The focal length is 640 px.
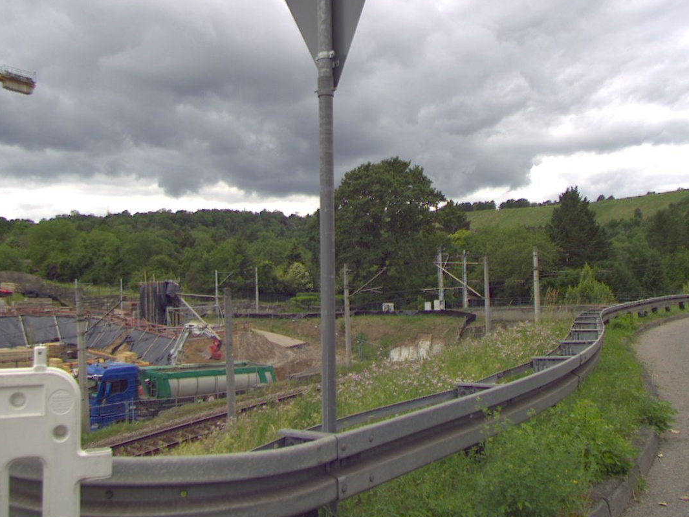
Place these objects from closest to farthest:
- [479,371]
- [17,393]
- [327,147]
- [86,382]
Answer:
[327,147] → [479,371] → [86,382] → [17,393]

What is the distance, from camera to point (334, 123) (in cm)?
353

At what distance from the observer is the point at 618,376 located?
8.28m

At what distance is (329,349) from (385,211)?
19742 mm

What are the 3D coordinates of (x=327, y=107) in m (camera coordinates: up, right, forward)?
(0.77, -0.10, 3.41)

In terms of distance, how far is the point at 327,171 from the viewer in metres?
3.39

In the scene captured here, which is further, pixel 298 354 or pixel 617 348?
pixel 298 354

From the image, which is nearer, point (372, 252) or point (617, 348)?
point (617, 348)

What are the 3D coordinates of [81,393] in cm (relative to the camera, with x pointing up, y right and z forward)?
(-523, -1064, 2526)

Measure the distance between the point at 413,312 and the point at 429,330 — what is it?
4.35 m

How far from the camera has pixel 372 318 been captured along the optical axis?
67088 millimetres

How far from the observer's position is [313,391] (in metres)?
32.4

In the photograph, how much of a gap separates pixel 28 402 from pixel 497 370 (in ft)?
124

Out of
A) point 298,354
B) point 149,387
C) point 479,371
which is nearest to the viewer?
point 479,371

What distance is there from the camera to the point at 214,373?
34.3m

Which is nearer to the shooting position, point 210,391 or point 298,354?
point 210,391

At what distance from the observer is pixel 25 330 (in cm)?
6834

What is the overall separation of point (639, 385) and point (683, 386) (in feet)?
5.67

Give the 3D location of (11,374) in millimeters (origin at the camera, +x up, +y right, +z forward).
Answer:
(-8146, -24440, 45344)

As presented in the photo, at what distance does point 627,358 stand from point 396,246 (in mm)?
69122

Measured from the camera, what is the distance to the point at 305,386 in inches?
1296

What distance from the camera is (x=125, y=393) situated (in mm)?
30257

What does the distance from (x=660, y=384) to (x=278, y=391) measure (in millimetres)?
25394
